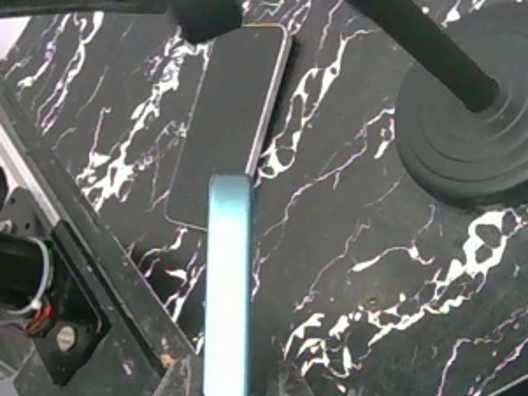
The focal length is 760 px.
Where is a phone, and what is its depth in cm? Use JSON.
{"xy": [234, 100], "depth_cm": 52.9}
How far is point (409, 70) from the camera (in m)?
0.449
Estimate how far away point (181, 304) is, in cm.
53.1
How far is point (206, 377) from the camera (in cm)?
11.9
